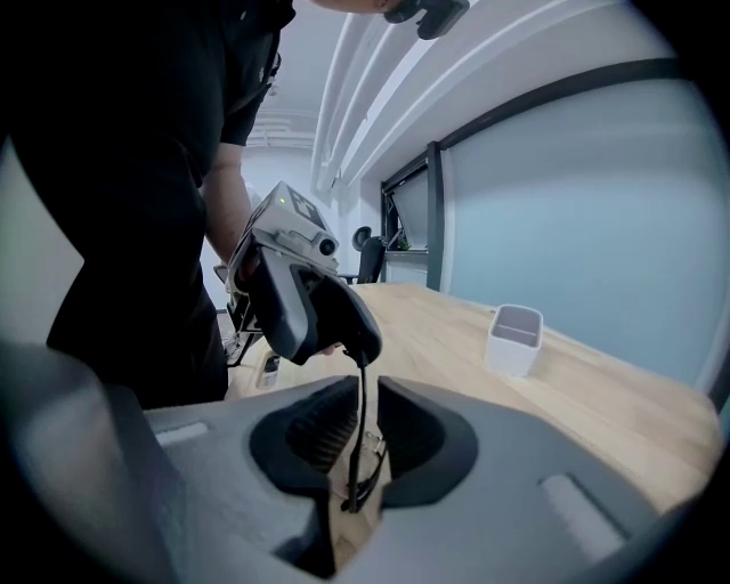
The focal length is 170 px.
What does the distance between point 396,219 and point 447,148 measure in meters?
1.10

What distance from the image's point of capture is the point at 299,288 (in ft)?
0.36

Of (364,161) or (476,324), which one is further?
(364,161)

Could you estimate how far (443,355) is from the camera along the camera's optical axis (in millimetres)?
316

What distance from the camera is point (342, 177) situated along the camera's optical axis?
227.1 cm

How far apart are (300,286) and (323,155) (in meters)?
2.20

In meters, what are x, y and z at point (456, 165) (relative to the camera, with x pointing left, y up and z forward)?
(-0.659, 0.911, 1.005)

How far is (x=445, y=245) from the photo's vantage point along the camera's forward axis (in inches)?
48.51

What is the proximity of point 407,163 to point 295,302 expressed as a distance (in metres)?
1.88

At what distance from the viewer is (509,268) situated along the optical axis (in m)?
0.80

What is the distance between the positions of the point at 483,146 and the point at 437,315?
1.14 m

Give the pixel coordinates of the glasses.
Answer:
[356, 446]

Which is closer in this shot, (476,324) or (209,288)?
(476,324)

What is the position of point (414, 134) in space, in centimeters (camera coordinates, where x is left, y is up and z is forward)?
(-35.5, 115.0, 97.6)

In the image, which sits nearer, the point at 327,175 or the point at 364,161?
the point at 364,161

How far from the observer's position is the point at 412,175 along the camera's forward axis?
1429 mm

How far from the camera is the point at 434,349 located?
0.34 meters

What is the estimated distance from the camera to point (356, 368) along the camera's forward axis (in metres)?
0.29
